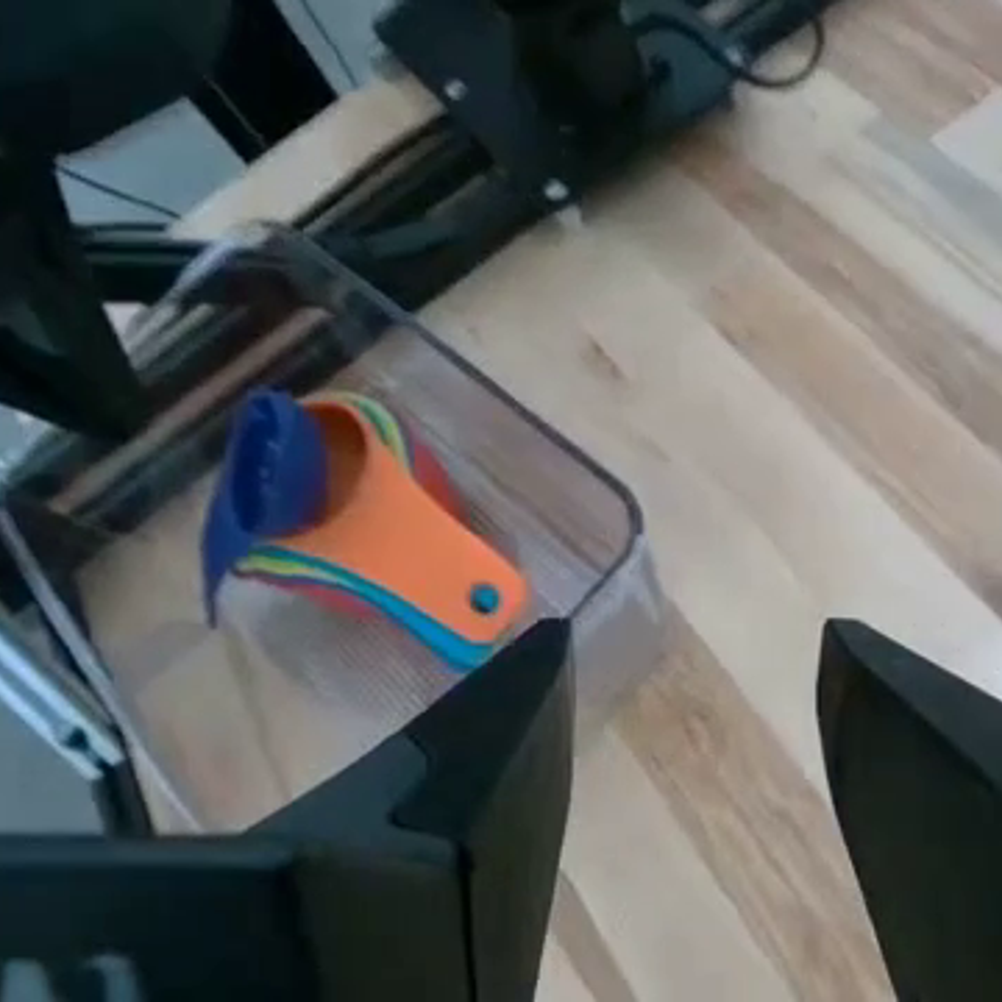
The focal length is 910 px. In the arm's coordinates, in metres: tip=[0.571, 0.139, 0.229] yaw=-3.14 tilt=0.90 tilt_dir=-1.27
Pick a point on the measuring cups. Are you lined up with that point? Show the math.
Measuring cups: pixel (368, 560)
Where the gripper would land if lowered vertically: (888, 864)
Gap right in the image ≈ -0.156 m
Gap up in the image ≈ 0.096 m
Image right, in the arm's axes = (cos(yaw), sin(yaw)) = (cos(-3.14), sin(-3.14)) = (-1.000, -0.002)
Image up, in the arm's axes = (-sin(yaw), cos(yaw)) = (0.002, -1.000)
Move = gap right × image right + gap up × image up = -0.156 × (-1.000, -0.002) + 0.096 × (0.002, -1.000) = (0.156, -0.096) m
Goal = tip + move = (0.571, 0.139) + (0.156, -0.096) = (0.727, 0.043) m
Length of the move = √(0.156² + (-0.096)²) = 0.183 m
Lined up (within 0.02 m)? 0.183 ≥ 0.02, so no
